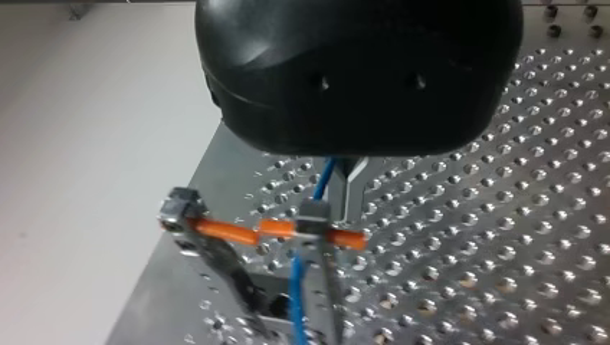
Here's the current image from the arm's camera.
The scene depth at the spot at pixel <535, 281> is 23.6 cm.
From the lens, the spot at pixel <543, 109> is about 31.2 cm away.
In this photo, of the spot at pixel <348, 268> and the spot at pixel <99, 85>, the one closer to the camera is the spot at pixel <348, 268>.
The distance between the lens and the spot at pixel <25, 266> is 114.8 cm.
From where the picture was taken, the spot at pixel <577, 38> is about 35.6 cm away.
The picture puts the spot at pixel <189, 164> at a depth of 134.1 cm.
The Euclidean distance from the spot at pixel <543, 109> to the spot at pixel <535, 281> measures 13.7 cm.
